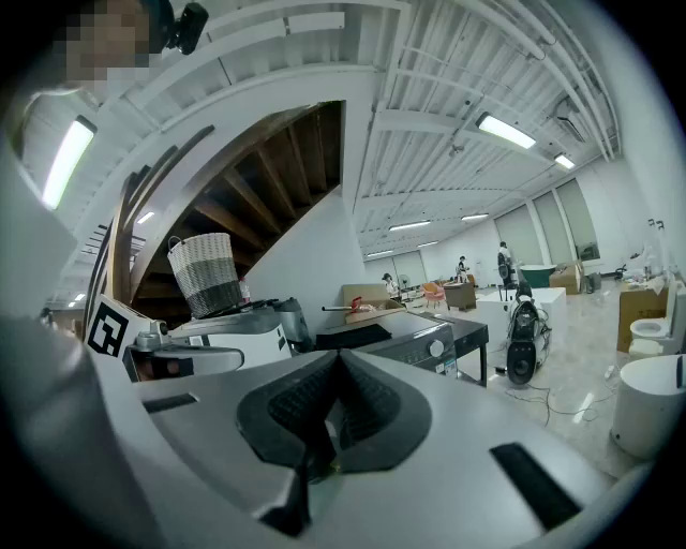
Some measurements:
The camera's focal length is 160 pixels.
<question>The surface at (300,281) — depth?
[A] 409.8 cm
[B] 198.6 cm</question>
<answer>B</answer>
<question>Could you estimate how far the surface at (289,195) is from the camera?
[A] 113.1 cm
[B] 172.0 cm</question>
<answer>B</answer>
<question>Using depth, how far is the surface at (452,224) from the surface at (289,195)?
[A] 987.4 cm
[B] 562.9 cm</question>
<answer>B</answer>
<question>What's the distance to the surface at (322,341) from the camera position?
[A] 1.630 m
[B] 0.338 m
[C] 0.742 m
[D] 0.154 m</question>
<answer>C</answer>
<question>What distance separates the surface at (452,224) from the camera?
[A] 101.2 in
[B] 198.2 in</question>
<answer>B</answer>
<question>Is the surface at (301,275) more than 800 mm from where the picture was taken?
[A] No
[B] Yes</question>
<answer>B</answer>
